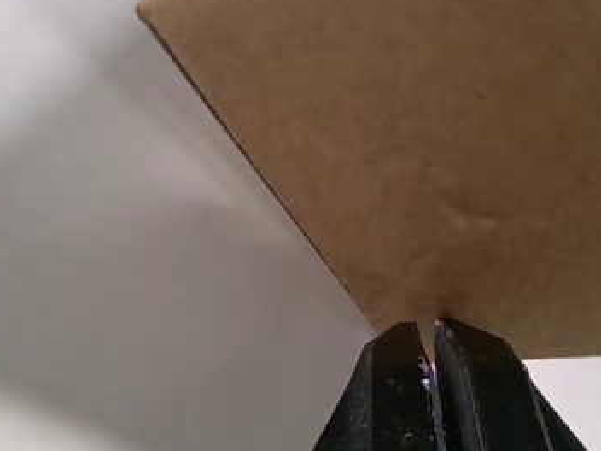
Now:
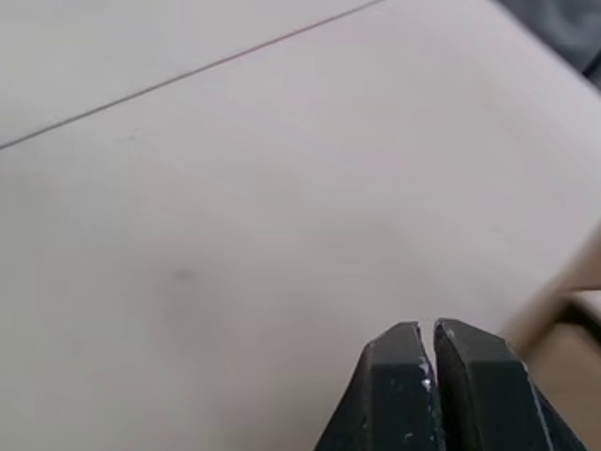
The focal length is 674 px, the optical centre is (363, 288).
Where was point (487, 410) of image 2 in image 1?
on the gripper
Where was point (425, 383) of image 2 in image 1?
on the gripper
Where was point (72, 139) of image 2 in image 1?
out of view
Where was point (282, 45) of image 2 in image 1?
out of view
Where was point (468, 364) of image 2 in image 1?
on the gripper
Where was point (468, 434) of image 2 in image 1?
on the gripper
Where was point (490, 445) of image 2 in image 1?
on the gripper
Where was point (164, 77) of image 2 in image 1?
out of view
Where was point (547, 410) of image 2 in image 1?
on the gripper
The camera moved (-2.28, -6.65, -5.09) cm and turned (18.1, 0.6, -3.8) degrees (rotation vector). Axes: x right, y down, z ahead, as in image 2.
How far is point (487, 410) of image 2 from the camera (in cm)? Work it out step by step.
In image 1: it moves with the camera, so can't triangulate
Estimated depth ≈ 6.8 cm
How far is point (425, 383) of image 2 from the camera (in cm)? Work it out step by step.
In image 1: it moves with the camera, so can't triangulate
Estimated depth ≈ 7.3 cm
